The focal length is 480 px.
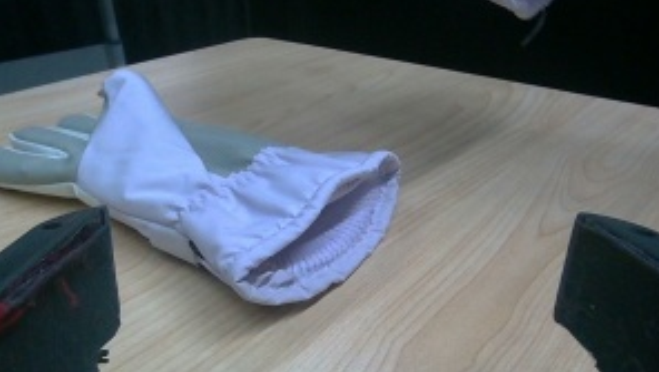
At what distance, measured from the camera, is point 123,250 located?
22.5 centimetres

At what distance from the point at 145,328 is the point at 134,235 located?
7.1 centimetres

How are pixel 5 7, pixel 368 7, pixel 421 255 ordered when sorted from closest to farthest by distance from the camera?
pixel 421 255 < pixel 368 7 < pixel 5 7

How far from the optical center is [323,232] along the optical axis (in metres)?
0.214

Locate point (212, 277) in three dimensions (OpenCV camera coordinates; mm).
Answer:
(-52, 40, 208)

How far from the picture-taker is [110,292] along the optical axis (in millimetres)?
83

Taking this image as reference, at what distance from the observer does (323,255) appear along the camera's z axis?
0.206m

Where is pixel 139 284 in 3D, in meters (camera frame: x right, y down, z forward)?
(-0.083, 0.043, 0.203)

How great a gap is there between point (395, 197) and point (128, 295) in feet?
0.440

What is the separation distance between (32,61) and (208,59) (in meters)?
1.238

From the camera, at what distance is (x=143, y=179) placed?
8.64 inches

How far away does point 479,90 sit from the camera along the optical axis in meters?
0.448

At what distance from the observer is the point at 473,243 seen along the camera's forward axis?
0.770ft

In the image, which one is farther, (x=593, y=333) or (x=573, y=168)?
(x=573, y=168)

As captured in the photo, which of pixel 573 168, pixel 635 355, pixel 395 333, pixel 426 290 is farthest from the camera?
pixel 573 168

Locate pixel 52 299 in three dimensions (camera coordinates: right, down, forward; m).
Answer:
(-0.040, 0.016, 0.065)

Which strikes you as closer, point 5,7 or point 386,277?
point 386,277

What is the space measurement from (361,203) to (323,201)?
0.124ft

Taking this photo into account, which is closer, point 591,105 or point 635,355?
point 635,355

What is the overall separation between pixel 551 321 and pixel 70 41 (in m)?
1.709

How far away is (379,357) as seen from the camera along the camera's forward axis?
6.71 inches

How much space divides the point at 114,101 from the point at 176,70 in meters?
0.283

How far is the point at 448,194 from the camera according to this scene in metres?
0.278
